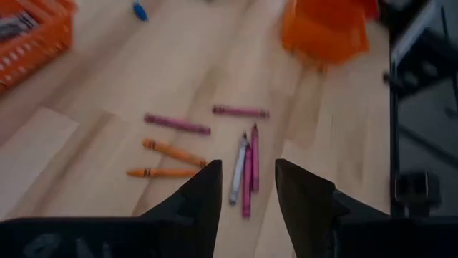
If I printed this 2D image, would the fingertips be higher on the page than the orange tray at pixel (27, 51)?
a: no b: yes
a: no

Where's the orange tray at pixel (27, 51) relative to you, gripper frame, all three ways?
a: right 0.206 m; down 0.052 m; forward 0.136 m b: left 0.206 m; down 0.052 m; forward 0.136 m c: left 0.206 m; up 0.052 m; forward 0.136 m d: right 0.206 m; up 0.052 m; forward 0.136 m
c: left 0.206 m; up 0.052 m; forward 0.136 m

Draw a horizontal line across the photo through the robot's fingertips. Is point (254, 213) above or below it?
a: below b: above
a: below

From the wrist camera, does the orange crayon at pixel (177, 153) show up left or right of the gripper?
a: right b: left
b: left

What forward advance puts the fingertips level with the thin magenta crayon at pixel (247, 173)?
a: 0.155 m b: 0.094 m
a: 0.155 m

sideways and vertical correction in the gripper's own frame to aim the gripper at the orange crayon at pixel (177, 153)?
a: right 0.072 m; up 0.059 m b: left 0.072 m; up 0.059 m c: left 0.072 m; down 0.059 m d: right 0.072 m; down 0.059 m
c: left 0.072 m; down 0.059 m

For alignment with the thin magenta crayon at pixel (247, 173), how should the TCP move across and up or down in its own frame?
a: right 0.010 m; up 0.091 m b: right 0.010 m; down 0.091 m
b: right 0.010 m; down 0.091 m

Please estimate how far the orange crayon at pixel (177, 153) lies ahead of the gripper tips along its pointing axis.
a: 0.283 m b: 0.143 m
b: 0.143 m

